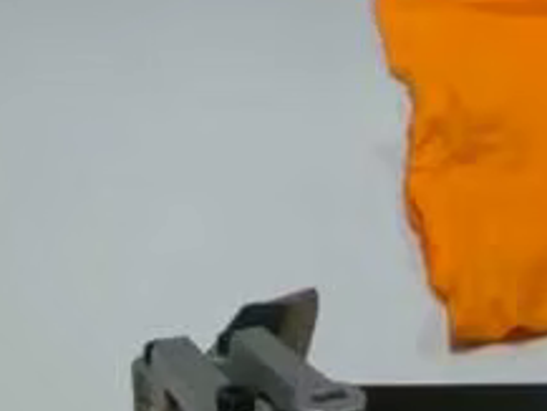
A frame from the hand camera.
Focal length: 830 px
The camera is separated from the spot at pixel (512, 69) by 53.9 cm.
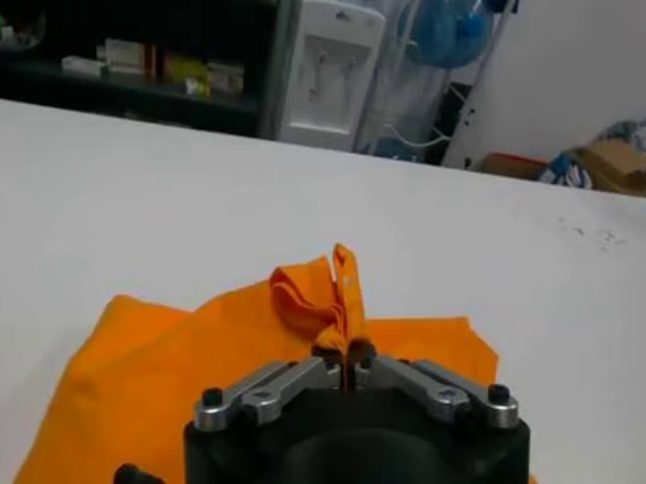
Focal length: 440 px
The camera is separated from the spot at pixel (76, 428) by 25.3 cm.
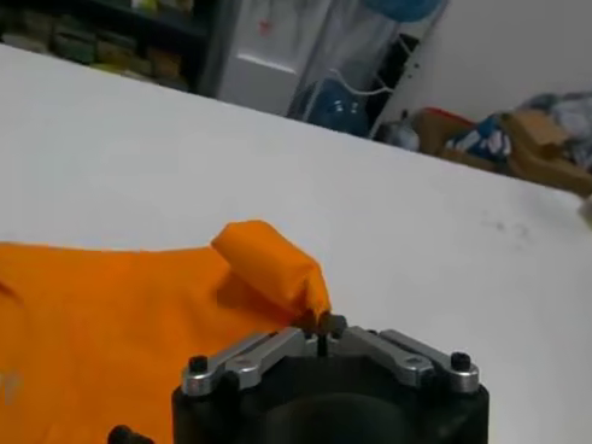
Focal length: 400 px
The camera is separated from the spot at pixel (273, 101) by 160.2 cm.
